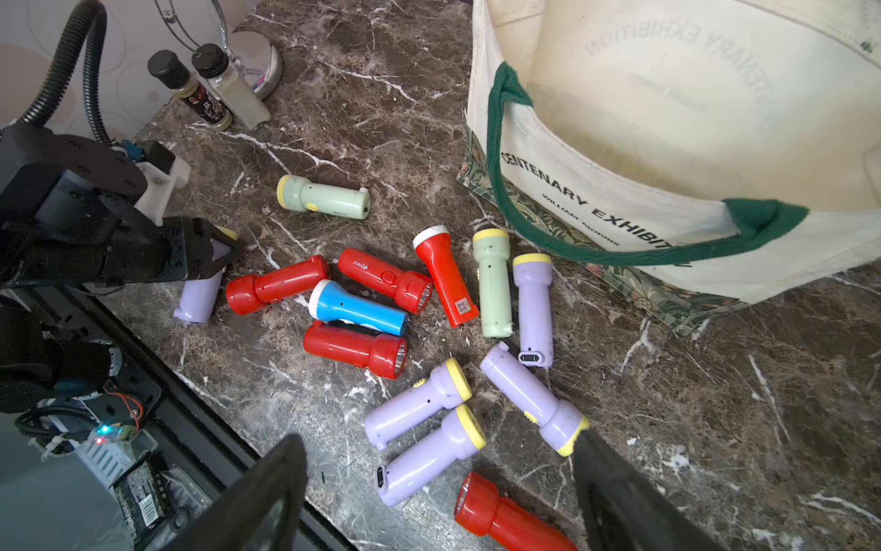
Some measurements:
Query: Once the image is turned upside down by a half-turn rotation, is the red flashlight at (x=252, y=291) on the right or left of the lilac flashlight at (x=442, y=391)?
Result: Right.
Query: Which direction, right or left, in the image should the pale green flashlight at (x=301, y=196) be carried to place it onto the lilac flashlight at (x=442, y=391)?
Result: Right.
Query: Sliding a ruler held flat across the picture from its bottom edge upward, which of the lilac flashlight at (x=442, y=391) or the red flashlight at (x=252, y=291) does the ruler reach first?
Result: The lilac flashlight.
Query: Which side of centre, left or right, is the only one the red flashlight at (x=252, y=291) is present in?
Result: Left.
